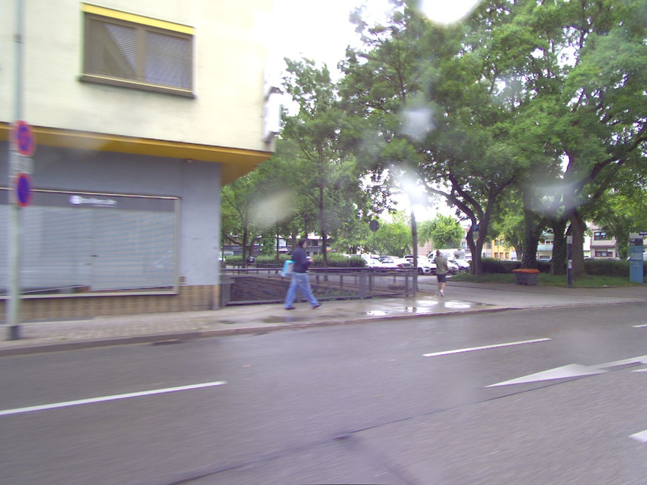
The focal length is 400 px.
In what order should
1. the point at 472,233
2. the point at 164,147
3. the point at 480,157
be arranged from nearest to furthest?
the point at 164,147 < the point at 480,157 < the point at 472,233

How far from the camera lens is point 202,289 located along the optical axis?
10.3m

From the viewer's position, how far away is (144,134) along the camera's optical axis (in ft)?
29.5

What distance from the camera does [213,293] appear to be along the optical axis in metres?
10.3

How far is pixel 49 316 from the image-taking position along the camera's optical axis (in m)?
9.09

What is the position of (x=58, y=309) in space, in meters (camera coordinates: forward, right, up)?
(9.23, -5.87, -1.44)

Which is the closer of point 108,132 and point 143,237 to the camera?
point 108,132

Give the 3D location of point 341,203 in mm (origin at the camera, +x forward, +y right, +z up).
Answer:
(47860, 2228, 4560)

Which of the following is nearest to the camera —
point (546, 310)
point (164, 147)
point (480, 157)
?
point (164, 147)

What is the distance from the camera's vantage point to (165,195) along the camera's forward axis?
9.91 meters

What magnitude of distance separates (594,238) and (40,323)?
78.4 m

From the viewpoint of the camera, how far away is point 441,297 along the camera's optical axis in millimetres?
13157

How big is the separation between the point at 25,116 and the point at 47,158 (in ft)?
3.75

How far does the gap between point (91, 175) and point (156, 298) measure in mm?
3081

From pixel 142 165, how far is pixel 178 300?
324 cm

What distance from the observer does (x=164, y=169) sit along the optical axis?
997 cm

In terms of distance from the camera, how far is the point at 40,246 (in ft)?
29.9

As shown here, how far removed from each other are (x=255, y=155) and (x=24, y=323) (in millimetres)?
5833

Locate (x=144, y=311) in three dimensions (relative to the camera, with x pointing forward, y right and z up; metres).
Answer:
(9.68, -4.21, -1.57)

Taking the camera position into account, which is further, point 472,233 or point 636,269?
point 636,269

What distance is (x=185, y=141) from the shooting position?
9293 mm

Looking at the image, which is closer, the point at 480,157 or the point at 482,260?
the point at 480,157

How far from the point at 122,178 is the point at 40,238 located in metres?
2.07
